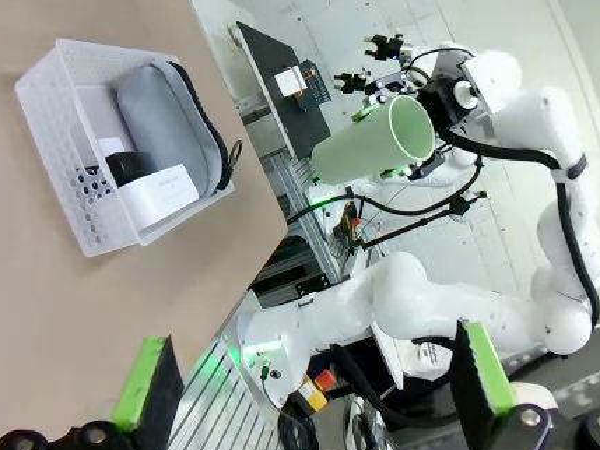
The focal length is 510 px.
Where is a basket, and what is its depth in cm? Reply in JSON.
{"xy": [67, 95], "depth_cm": 44.0}
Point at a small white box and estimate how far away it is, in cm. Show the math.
Pixel: (160, 193)
Endpoints: (150, 175), (169, 214)
Size in the image = √((169 - 150)² + (214 - 175)²) = 43 px
Actual size ≈ 4.5 cm
Distance from the camera = focal length · actual size / size in the image = 510 · 4.5 / 43 = 53.4 cm
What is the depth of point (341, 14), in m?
3.313
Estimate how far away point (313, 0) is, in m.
3.334
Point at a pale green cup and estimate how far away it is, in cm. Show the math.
Pixel: (393, 144)
Endpoints: (365, 118), (379, 172)
Size in the image = √((379 - 365)² + (172 - 118)²) = 56 px
Actual size ≈ 7.2 cm
Distance from the camera = focal length · actual size / size in the image = 510 · 7.2 / 56 = 65.6 cm
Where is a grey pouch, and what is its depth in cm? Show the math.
Pixel: (169, 126)
Endpoints: (130, 71), (221, 188)
Size in the image = √((221 - 130)² + (188 - 71)²) = 148 px
Actual size ≈ 19.5 cm
Distance from the camera = focal length · actual size / size in the image = 510 · 19.5 / 148 = 67.2 cm
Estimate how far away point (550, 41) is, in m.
3.009
